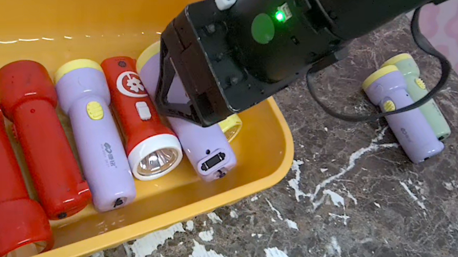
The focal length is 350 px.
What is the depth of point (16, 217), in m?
0.234
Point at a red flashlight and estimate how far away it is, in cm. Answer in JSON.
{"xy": [24, 88], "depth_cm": 27.7}
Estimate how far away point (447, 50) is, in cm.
64.6
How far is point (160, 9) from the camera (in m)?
0.389
